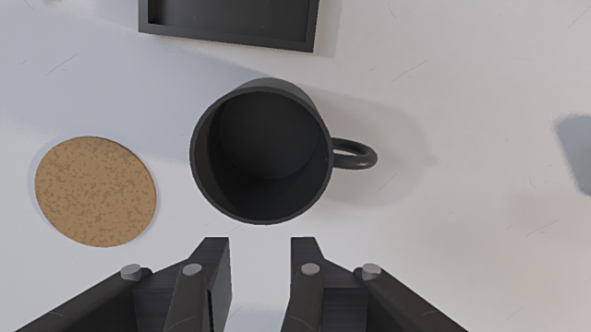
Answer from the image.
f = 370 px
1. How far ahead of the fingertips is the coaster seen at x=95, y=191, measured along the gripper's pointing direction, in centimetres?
20 centimetres
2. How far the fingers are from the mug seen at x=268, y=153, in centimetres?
20 centimetres
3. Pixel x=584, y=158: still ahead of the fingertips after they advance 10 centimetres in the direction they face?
Yes
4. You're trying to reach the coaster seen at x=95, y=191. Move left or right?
Left
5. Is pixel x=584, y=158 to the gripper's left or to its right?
Right
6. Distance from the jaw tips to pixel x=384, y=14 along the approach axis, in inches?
8 inches
